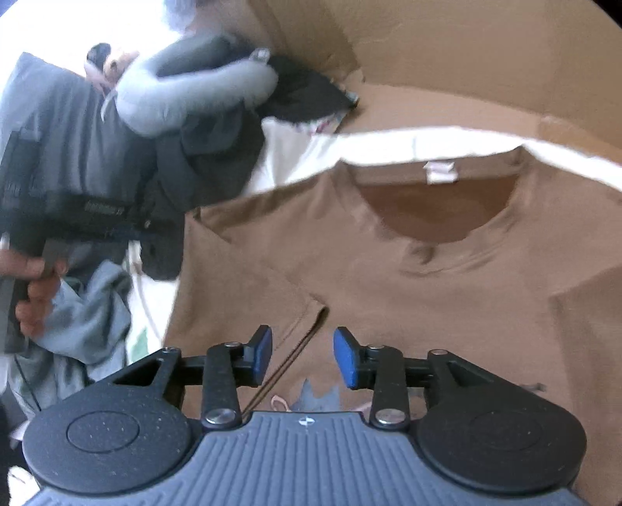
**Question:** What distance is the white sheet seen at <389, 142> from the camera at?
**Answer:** 11.7 in

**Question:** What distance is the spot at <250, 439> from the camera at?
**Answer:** 2.0 in

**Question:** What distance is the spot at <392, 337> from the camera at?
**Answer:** 7.9 in

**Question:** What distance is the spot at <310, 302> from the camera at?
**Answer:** 9.7 in

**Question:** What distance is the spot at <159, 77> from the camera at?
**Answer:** 14.2 in

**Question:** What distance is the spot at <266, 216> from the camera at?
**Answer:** 12.0 in

